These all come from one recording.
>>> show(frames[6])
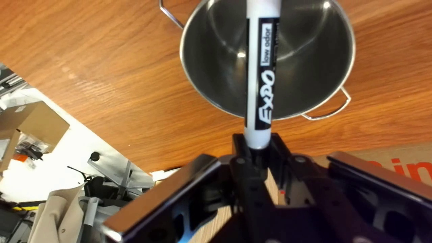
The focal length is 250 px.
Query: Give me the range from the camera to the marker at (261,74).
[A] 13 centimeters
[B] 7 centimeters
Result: [A]
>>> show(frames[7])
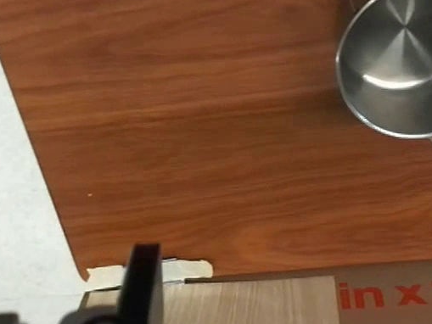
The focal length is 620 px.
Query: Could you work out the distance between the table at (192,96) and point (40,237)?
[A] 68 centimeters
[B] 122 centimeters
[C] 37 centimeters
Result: [B]
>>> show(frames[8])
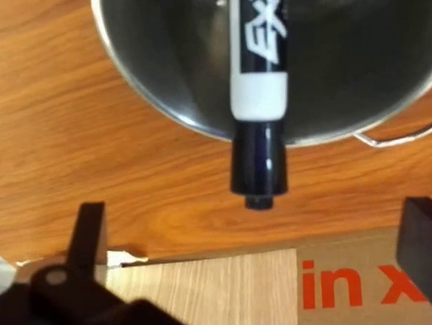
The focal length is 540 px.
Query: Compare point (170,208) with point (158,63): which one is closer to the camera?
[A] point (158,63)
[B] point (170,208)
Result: [A]
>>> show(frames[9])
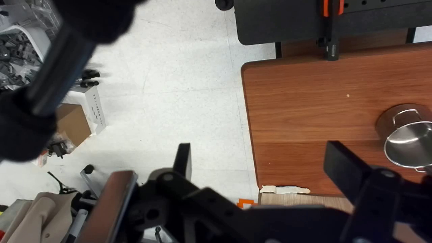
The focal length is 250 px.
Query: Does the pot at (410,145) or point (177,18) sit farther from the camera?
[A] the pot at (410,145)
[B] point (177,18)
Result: [B]
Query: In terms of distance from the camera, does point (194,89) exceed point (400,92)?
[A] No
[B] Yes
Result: [B]
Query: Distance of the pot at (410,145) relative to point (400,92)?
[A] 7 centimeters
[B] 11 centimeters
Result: [B]
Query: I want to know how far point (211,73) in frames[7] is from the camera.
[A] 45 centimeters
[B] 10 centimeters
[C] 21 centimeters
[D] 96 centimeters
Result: [A]
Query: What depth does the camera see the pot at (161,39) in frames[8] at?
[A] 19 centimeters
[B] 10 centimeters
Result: [A]
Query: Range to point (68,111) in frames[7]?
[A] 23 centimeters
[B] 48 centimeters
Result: [B]
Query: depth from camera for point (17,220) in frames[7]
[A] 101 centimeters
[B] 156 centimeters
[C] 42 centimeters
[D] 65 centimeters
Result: [B]
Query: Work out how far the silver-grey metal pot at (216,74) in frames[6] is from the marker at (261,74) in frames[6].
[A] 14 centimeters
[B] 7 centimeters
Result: [B]
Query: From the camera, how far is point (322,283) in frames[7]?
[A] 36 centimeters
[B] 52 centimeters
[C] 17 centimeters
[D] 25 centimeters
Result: [B]
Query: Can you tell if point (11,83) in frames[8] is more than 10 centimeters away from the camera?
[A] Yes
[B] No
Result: [A]
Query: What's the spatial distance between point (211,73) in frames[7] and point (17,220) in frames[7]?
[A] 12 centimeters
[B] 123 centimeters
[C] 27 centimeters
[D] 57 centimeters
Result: [B]
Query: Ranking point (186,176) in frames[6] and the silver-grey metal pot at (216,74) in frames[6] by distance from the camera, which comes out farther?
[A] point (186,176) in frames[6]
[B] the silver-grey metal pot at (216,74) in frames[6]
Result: [B]
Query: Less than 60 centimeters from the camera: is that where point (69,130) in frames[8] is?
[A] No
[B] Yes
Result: [B]
